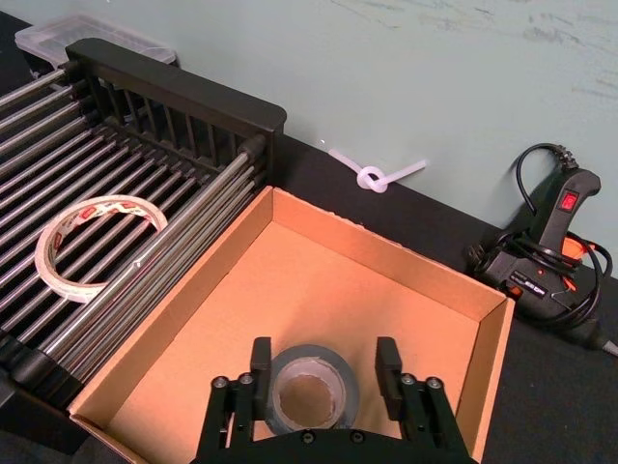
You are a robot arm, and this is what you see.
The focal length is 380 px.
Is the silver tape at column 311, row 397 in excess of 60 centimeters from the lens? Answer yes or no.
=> No
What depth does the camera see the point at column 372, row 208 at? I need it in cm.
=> 35.5 centimeters
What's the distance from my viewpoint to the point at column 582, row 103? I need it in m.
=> 0.249 meters
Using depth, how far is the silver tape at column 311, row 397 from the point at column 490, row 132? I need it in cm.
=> 23.7 centimeters
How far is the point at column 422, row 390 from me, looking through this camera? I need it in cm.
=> 15.6 centimeters
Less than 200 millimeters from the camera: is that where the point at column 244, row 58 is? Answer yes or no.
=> No
